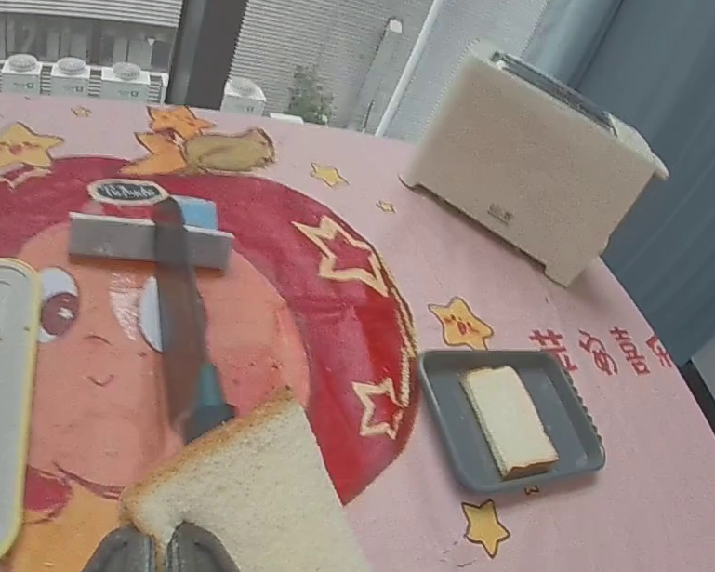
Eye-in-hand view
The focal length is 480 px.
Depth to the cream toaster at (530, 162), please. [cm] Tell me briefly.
It's about 50.8 cm away.
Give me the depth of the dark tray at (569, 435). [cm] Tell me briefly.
I'd estimate 39.4 cm.
